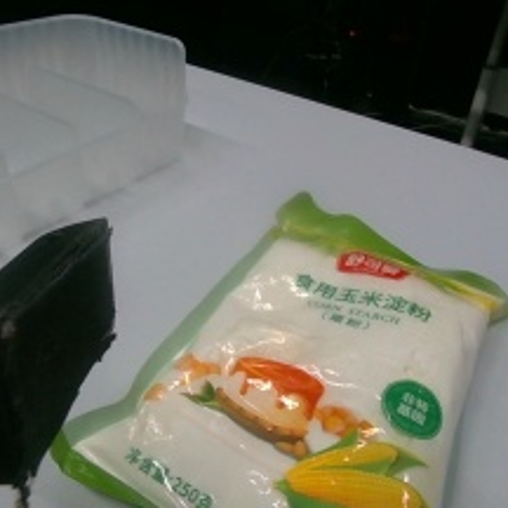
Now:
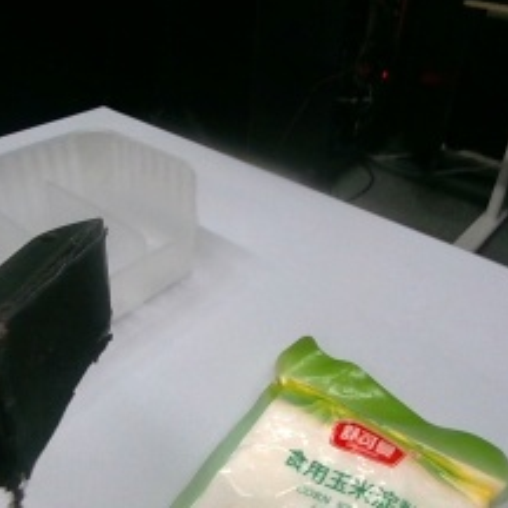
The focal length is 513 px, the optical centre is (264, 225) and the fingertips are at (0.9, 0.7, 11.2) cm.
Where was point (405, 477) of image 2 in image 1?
[412, 287]
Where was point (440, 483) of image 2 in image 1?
[445, 293]
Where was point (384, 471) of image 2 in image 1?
[391, 284]
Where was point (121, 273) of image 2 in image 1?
[110, 139]
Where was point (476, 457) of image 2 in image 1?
[473, 282]
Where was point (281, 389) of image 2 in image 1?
[282, 232]
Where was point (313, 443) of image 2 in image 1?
[320, 269]
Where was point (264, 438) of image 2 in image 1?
[271, 268]
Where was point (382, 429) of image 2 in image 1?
[384, 257]
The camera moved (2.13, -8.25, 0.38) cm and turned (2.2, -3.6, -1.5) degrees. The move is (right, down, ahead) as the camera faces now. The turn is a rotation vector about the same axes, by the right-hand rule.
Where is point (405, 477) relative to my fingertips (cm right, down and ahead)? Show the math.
Same point in image 1: (412, 287)
Lens distortion: small
With the camera's turn undone = (412, 287) rotated by (-2.2, 3.6, 1.5) degrees = (447, 313)
Disparity in y = 313 − 477 = -164 px
Pixels from centre = 313 − 225 = 88 px
Depth = (focal length × move down − pixels from centre × move ahead) ÷ disparity = (513 × (-8.25) − 88 × 0.38) ÷ (-164) = (-4232.25 − 33.44) ÷ (-164) = -4265.69 ÷ (-164) = 26.0 cm
Right of the camera = (x − centre x) × depth ÷ focal length = (405 − 264) × 26.0 ÷ 513 = 7.1 cm
Down from the camera = (y − centre y) × depth ÷ focal length = (477 − 225) × 26.0 ÷ 513 = 12.8 cm
Offset = (right, down, depth) − fingertips = (7.1, 12.8, 26.0) − (0.9, 0.7, 11.2) = (6.2, 12.1, 14.8) cm
If I closed now, would that point be between the fingertips? no
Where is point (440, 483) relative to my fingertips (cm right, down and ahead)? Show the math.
Same point in image 1: (445, 293)
Lens distortion: small
With the camera's turn undone = (445, 293) rotated by (-2.2, 3.6, 1.5) degrees = (481, 320)
Disparity in y = 320 − 483 = -163 px
Pixels from centre = 320 − 225 = 95 px
Depth = (focal length × move down − pixels from centre × move ahead) ÷ disparity = (513 × (-8.25) − 95 × 0.38) ÷ (-163) = (-4232.25 − 36.1) ÷ (-163) = -4268.35 ÷ (-163) = 26.2 cm
Right of the camera ≈ 9.1 cm
Down from the camera ≈ 13.3 cm
Offset = (right, down, depth) − fingertips = (9.1, 13.3, 26.2) − (0.9, 0.7, 11.2) = (8.2, 12.6, 15.0) cm
If I closed now, would that point be between the fingertips? no
